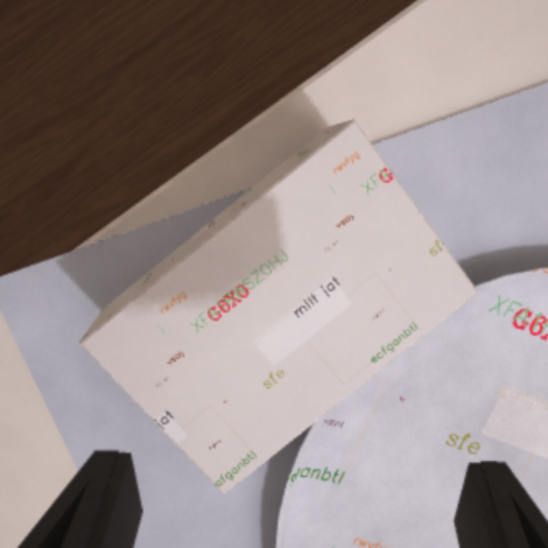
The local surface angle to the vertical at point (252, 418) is 90 deg.
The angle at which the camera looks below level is 78 deg.
